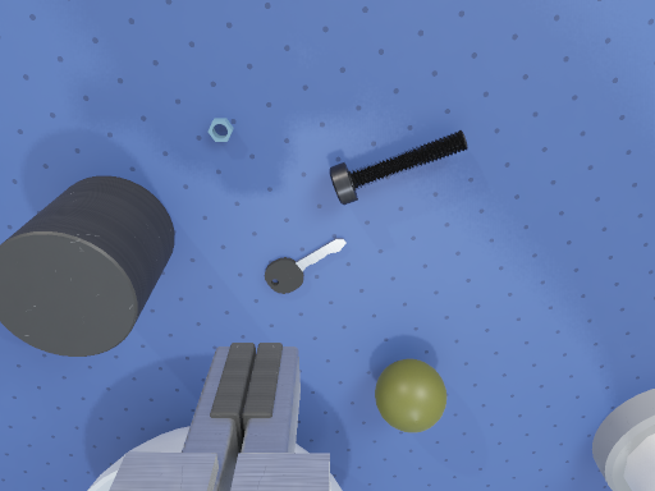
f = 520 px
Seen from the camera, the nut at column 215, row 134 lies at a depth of 237 millimeters.
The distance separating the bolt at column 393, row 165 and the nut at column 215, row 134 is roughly 83 millimeters.
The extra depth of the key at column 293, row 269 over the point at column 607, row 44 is 45 millimeters.
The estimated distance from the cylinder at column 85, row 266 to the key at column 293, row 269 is 104 millimeters.
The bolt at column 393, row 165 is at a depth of 235 millimeters.
